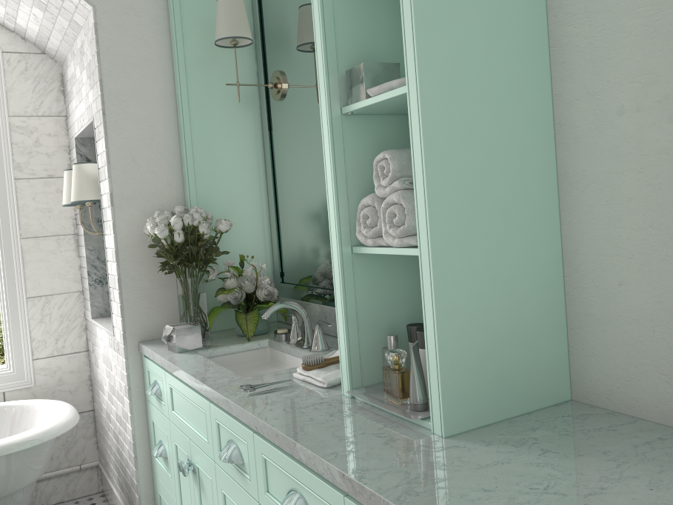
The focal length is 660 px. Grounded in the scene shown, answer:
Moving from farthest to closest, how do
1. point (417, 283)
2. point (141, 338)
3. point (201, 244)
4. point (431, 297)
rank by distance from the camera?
point (141, 338) → point (201, 244) → point (417, 283) → point (431, 297)

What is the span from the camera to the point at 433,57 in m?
1.55

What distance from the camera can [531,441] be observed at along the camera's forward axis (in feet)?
4.99

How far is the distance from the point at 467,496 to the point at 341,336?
79cm

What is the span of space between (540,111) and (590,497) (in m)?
0.97

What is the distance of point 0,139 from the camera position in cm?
396

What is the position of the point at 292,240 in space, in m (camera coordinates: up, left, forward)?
(0.06, 0.22, 3.26)

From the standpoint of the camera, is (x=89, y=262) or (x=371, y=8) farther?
(x=89, y=262)

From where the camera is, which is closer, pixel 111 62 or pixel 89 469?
pixel 111 62

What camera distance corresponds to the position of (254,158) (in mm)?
3404

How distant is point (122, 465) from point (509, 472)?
269 cm

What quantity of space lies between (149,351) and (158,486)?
68 cm

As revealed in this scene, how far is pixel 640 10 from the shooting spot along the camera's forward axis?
1.49 metres

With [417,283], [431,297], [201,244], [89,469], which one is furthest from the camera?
[89,469]

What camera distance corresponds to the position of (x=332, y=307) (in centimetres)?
293

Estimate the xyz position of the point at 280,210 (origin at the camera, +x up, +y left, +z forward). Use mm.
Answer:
(214, 288, 3352)

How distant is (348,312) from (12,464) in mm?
2121

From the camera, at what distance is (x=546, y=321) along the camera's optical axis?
5.73 feet

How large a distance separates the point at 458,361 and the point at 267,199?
2030 millimetres

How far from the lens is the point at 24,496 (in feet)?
10.9

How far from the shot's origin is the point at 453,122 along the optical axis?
1.58m

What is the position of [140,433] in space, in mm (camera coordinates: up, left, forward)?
(-878, 952, 3212)

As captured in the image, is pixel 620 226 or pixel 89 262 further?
pixel 89 262
